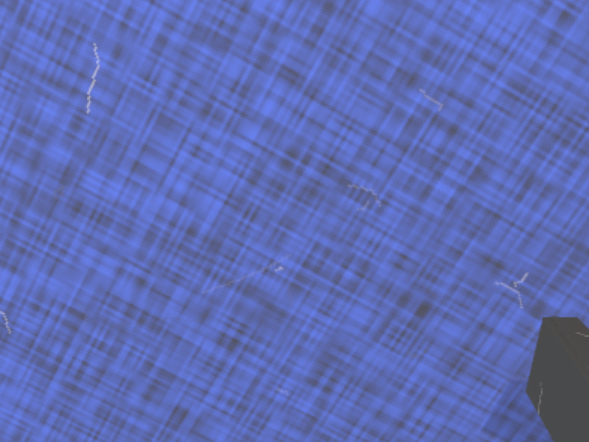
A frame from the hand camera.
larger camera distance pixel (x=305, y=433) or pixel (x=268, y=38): pixel (x=305, y=433)
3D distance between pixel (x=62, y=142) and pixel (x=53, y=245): 28 mm
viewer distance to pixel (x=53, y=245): 167 mm
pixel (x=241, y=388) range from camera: 179 mm
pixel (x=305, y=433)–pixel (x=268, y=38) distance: 107 mm
